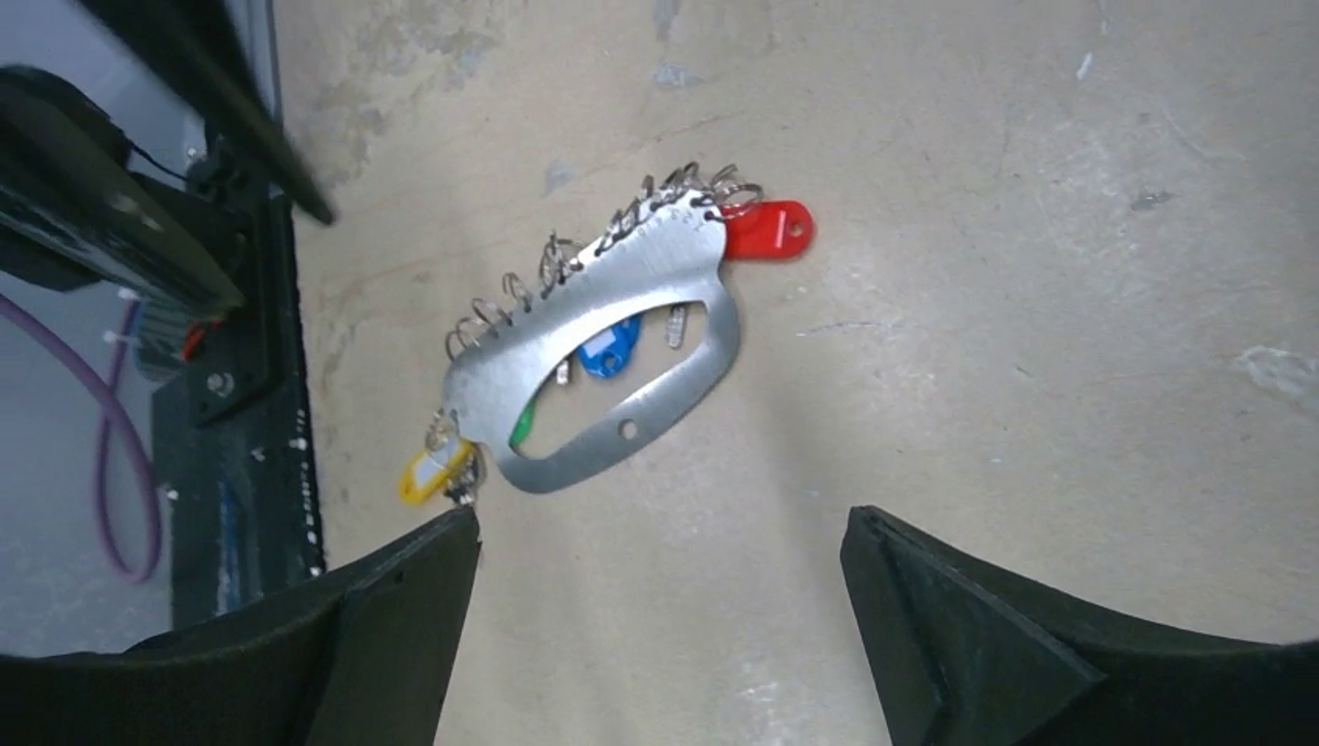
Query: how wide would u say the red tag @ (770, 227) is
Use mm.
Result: 23 mm
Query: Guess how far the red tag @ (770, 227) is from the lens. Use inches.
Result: 10 in
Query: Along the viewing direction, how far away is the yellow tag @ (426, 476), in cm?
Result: 31 cm
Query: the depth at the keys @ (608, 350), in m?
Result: 0.28 m
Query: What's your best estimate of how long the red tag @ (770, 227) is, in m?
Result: 0.03 m
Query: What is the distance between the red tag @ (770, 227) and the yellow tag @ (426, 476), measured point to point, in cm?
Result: 19 cm
